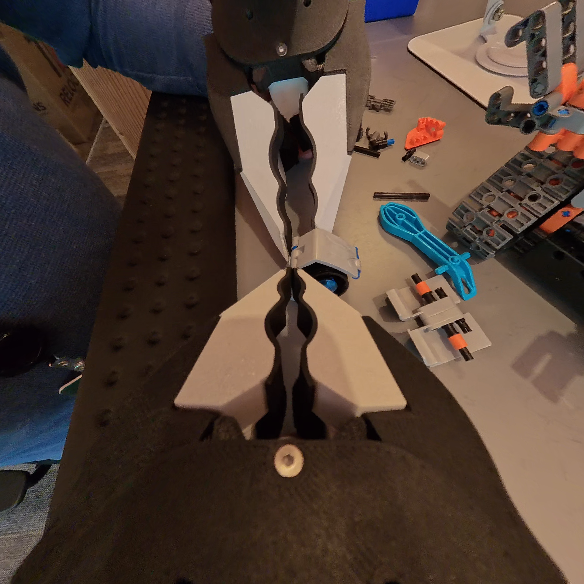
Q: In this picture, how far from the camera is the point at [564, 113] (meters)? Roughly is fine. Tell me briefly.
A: 0.11m from the camera.
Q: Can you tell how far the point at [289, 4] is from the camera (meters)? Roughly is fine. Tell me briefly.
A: The camera is 0.13m from the point at [289, 4].
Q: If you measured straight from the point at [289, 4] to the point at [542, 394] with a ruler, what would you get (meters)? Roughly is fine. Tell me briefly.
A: roughly 0.26m
